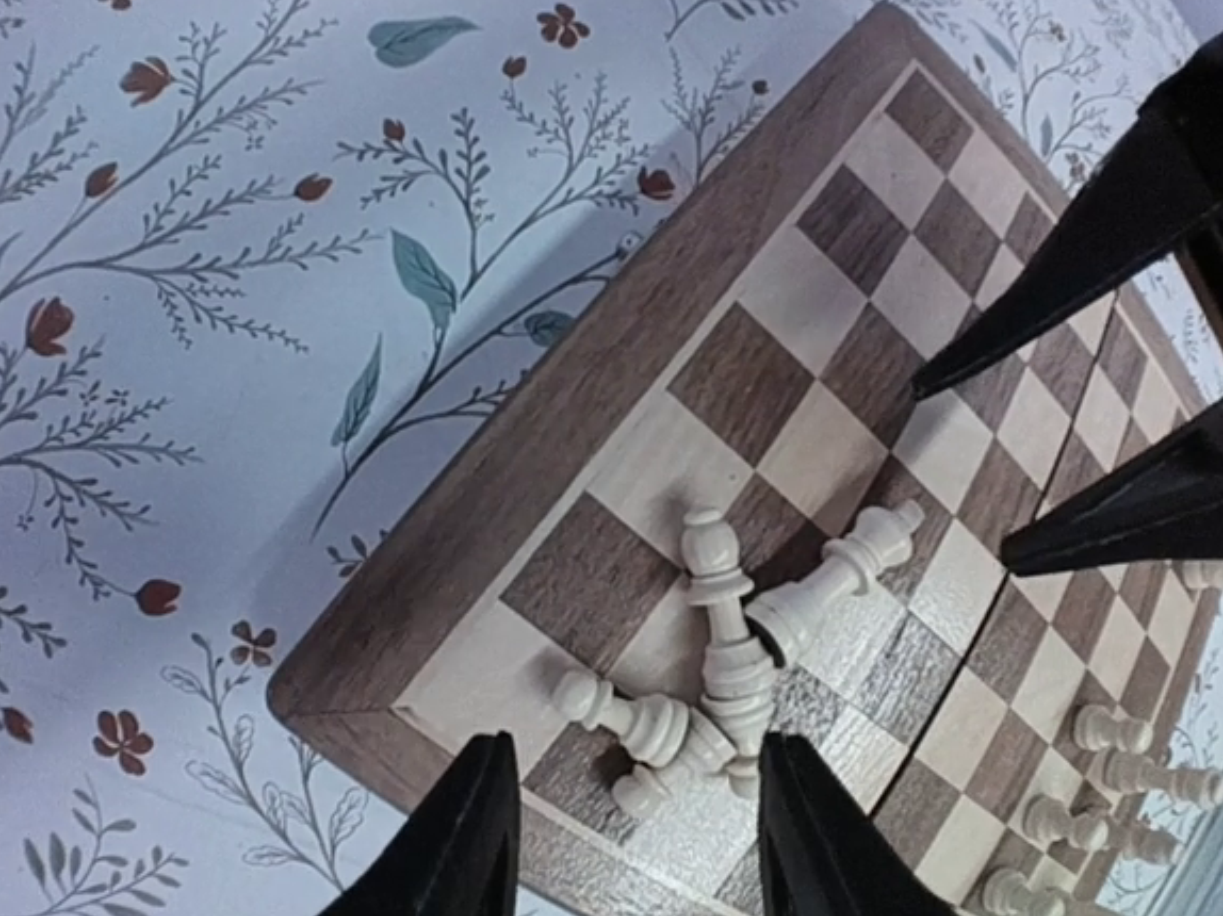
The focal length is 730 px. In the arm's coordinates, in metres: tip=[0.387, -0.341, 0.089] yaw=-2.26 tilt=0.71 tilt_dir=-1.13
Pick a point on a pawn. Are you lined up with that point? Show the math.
Pawn: at (1100, 729)
Spot straight below the gripper: (554, 692)
Offset right in the picture ≈ 0.182 m
Offset up in the picture ≈ -0.040 m
Picture right, in the arm's axes = (cos(yaw), sin(yaw)) = (cos(-2.26), sin(-2.26)) = (-0.636, -0.772)
Picture up, in the arm's axes = (-sin(yaw), cos(yaw)) = (0.772, -0.636)
Move = offset right × picture right + offset up × picture up = 0.182 × (-0.636, -0.772) + (-0.040) × (0.772, -0.636) = (-0.147, -0.115) m
Goal = tip + move = (0.387, -0.341) + (-0.147, -0.115) = (0.240, -0.456) m
Distance to move = √((-0.147)² + (-0.115)²) = 0.187 m
Lined up (within 0.02 m)? 0.187 ≥ 0.02, so no
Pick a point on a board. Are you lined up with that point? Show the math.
Board: at (938, 691)
Spot straight below the gripper: (554, 692)
Offset right in the picture ≈ 0.112 m
Offset up in the picture ≈ -0.014 m
Picture right, in the arm's axes = (cos(yaw), sin(yaw)) = (cos(-2.26), sin(-2.26)) = (-0.636, -0.772)
Picture up, in the arm's axes = (-sin(yaw), cos(yaw)) = (0.772, -0.636)
Move = offset right × picture right + offset up × picture up = 0.112 × (-0.636, -0.772) + (-0.014) × (0.772, -0.636) = (-0.082, -0.078) m
Goal = tip + move = (0.387, -0.341) + (-0.082, -0.078) = (0.305, -0.419) m
Distance to move = √((-0.082)² + (-0.078)²) = 0.113 m
Lined up (within 0.02 m)? 0.113 ≥ 0.02, so no
